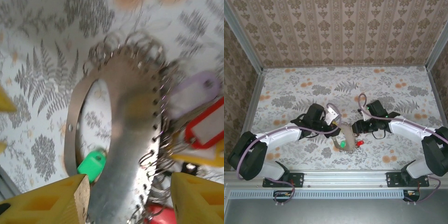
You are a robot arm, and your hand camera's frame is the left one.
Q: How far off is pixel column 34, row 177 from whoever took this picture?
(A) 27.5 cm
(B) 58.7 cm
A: A
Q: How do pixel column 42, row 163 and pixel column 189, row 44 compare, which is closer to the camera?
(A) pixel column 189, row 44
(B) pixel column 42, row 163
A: A
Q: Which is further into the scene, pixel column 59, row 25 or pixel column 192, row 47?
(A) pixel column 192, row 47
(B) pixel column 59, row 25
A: B
